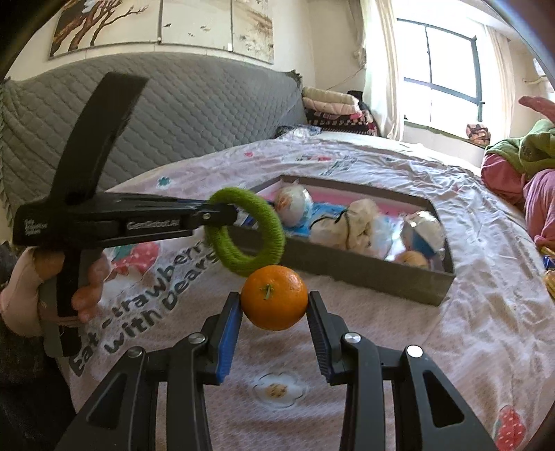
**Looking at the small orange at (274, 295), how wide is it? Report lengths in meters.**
about 0.035 m

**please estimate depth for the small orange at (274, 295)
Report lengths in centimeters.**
about 10.4 cm

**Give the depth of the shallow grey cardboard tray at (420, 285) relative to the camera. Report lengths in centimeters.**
about 15.8 cm

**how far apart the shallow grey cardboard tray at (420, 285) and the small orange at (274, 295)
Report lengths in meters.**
about 0.144 m

